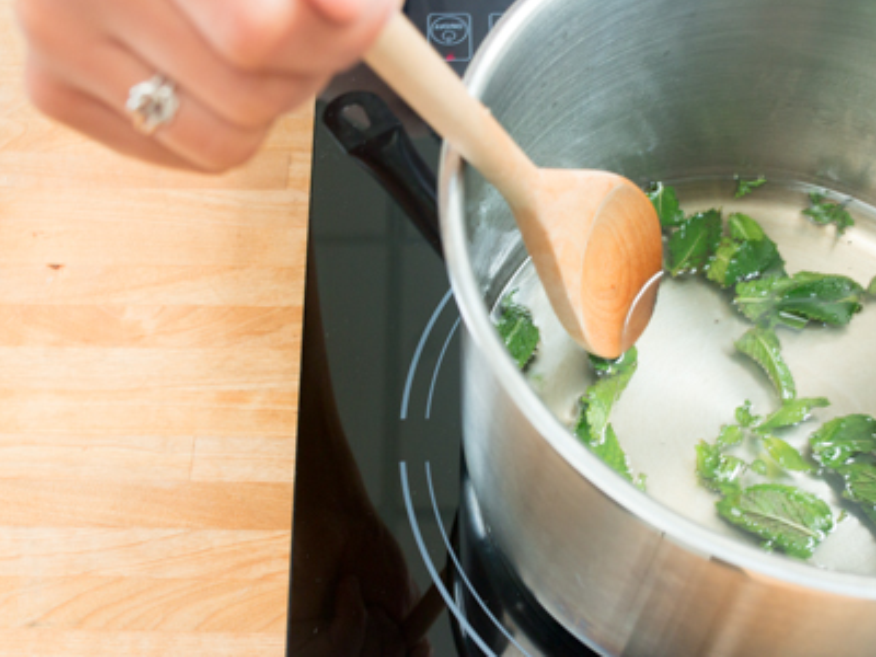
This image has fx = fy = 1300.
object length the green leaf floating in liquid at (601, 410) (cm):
5
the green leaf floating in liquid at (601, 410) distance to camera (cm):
61
